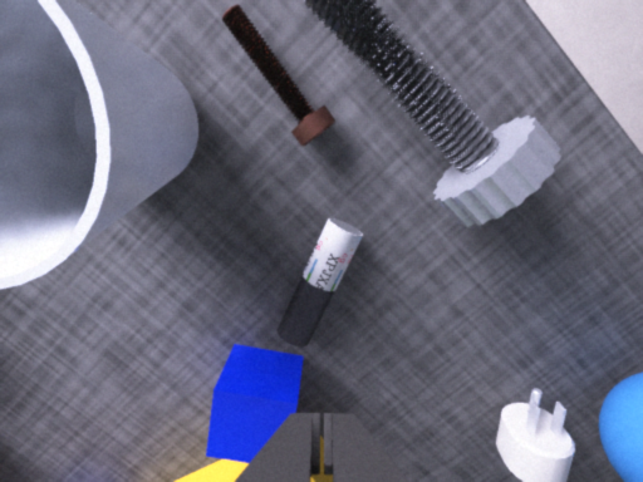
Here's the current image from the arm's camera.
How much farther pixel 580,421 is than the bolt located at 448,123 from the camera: 7.3 centimetres.
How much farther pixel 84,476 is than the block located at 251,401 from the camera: 6.7 centimetres.
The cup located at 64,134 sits 17.4 centimetres from the camera.
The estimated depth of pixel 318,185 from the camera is 18.9 centimetres.
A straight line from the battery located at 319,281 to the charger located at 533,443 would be 13.2 centimetres long.
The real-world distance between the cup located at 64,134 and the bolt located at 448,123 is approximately 16.6 centimetres.
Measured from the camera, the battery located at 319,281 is 18.3 centimetres away.
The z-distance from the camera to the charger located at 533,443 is 19.0 centimetres.
